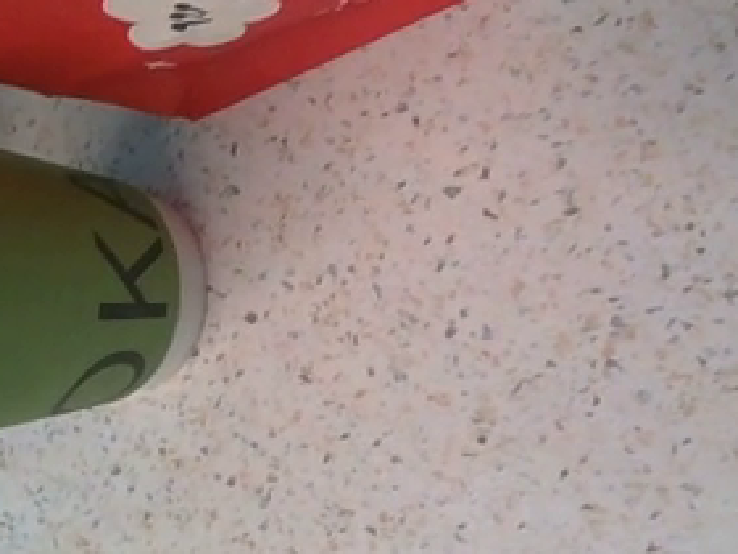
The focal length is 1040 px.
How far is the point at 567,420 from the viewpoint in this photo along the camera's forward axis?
0.786 feet

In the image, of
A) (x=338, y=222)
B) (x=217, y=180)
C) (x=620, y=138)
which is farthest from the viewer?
(x=217, y=180)

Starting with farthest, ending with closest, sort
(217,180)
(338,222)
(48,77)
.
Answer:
(217,180), (338,222), (48,77)

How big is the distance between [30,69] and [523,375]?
139mm

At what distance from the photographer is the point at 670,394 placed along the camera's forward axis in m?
0.227

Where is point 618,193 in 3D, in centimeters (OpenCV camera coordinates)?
(5.7, -1.9, 23.4)

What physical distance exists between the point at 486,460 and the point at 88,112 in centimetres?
17.0

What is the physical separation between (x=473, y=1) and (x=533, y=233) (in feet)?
0.197

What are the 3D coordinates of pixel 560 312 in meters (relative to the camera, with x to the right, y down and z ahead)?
(0.045, 0.008, 0.241)

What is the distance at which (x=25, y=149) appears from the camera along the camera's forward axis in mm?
344

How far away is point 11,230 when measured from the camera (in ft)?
0.760

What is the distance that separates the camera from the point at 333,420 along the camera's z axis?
10.83 inches

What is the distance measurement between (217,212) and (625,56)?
12.5 centimetres

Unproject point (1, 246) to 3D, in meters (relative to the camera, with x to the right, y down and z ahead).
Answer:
(-0.081, -0.007, 0.227)

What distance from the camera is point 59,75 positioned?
0.253 meters

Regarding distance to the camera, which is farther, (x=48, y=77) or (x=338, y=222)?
(x=338, y=222)

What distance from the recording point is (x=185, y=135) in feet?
1.000

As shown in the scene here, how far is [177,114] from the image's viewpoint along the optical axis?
0.974ft

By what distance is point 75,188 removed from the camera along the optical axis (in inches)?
10.29

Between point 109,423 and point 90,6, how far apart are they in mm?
146

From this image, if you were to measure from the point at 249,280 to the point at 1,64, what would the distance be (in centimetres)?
8.9

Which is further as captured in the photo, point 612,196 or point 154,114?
point 154,114
